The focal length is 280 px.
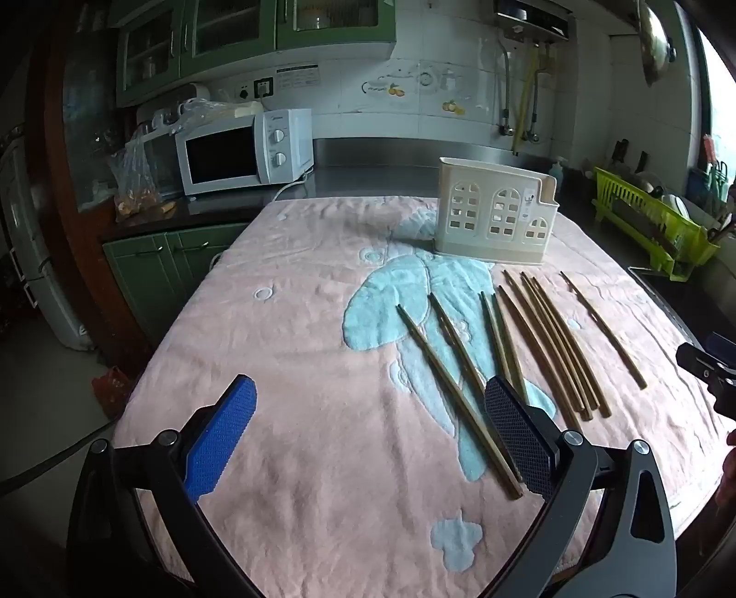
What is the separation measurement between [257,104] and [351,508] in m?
1.202

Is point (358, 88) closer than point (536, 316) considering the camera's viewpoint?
No

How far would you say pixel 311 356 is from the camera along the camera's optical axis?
0.267m

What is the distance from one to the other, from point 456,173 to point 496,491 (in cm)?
36.8

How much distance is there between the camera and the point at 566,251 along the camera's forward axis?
1.509ft

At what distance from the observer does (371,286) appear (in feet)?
1.182

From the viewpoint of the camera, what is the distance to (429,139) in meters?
1.037

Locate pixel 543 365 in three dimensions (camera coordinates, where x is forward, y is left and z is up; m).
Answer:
(0.253, -0.182, -0.071)

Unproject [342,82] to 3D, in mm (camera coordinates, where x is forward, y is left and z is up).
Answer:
(898, 116, 868)

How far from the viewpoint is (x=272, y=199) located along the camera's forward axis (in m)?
0.726

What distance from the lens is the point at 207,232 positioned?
28.41 inches

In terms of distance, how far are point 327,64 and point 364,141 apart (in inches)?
15.17

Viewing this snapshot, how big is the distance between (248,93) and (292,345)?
3.879 ft

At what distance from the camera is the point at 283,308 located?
12.72 inches

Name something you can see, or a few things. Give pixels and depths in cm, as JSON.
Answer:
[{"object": "white microwave", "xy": [243, 152], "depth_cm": 74.6}]

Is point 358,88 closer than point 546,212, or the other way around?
point 546,212

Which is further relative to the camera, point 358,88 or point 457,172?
point 358,88

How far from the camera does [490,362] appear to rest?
0.261 meters
